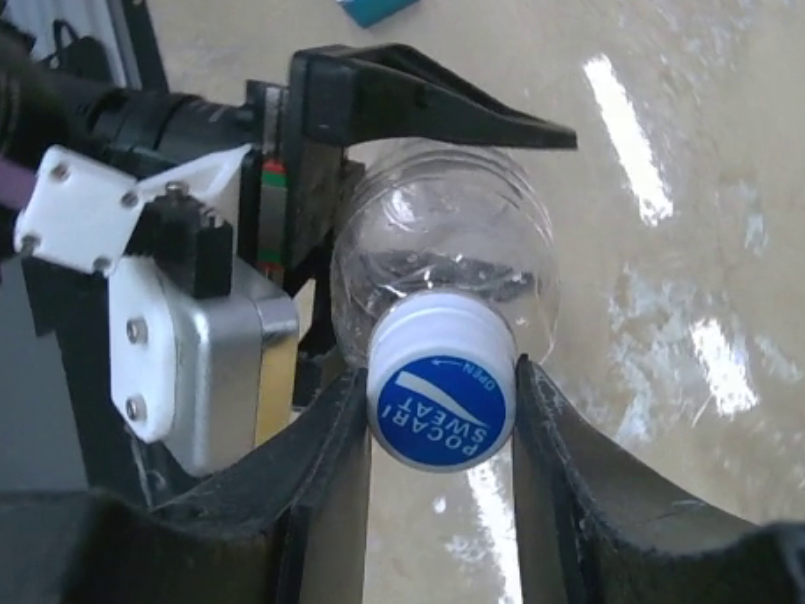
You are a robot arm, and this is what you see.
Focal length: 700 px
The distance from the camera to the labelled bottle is 125 mm.
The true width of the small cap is 26 mm.
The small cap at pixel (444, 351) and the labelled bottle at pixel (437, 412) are 12 mm apart.
